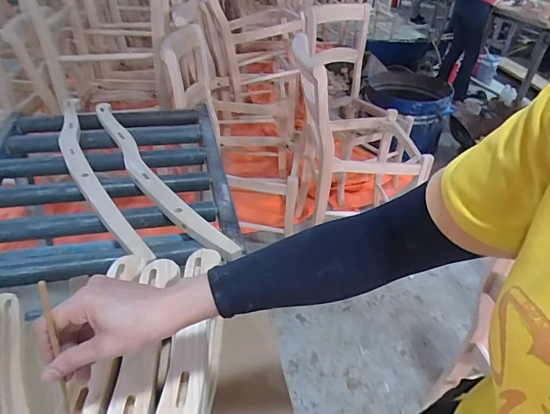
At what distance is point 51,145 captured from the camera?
1295mm

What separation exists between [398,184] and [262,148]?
0.851 metres

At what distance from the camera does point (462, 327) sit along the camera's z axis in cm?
170.8

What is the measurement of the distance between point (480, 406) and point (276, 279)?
0.639 ft

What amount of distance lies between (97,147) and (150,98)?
89.9cm

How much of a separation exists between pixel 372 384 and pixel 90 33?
2007 millimetres

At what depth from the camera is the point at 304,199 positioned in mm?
2051

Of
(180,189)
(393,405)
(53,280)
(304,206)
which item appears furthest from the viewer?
(304,206)

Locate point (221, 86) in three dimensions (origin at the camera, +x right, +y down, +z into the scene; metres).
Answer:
(-0.304, -0.684, 2.244)

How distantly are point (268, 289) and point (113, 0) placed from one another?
94.39 inches

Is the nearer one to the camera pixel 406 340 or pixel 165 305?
pixel 165 305

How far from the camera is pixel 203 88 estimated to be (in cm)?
177.9

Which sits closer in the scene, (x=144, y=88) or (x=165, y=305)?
(x=165, y=305)

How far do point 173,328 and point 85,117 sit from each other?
127.4 cm

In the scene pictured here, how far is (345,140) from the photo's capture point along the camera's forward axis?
2.023m

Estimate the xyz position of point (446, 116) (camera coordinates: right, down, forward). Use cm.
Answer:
(111.7, -58.9, 256.4)

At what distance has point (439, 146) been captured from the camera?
270.6 cm

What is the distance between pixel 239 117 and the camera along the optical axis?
235.4cm

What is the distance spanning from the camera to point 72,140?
120.7 centimetres

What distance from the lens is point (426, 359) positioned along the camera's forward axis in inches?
63.24

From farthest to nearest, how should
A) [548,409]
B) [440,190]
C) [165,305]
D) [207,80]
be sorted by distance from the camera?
[207,80] > [165,305] > [440,190] > [548,409]

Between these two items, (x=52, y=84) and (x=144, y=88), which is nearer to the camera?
(x=52, y=84)

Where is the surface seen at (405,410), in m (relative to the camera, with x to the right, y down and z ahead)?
(0.415, 0.646, 1.256)
